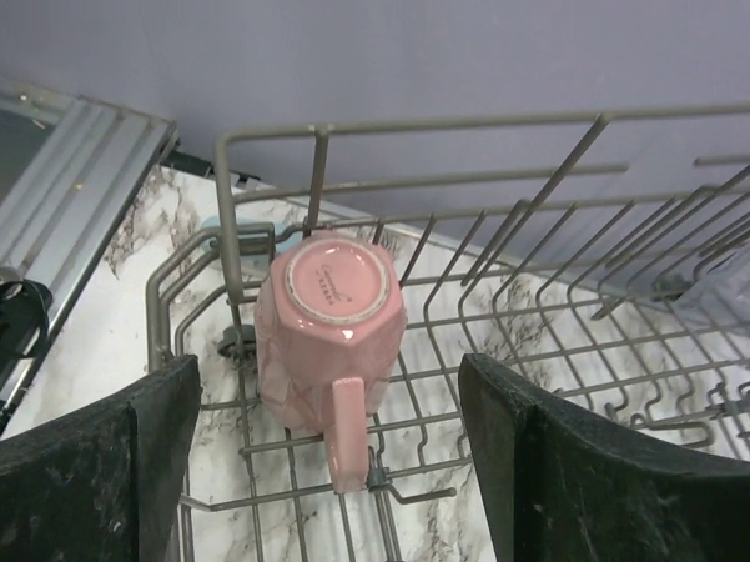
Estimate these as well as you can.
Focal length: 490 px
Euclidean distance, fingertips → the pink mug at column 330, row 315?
The Euclidean distance from the gripper fingertips to the pink mug at column 330, row 315 is 65 mm.

